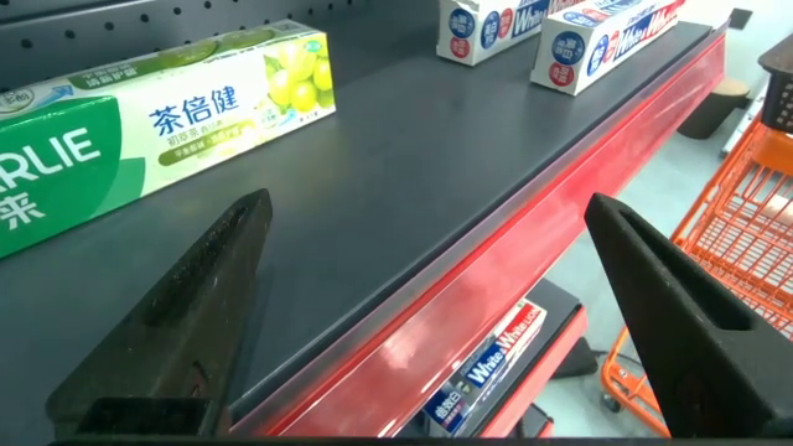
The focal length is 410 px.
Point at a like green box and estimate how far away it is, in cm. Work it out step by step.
Pixel: (161, 118)
Opposite edges: (125, 60), (178, 180)
Size in pixels = sqrt((178 - 125)^2 + (180 - 60)^2) = 131 px
True size ≈ 6.2 cm
Distance from the camera = focal length * true size / size in pixels = 410 * 6.2 / 131 = 19.4 cm
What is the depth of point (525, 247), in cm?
21.6
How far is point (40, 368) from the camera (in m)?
0.138
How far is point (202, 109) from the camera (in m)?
0.207
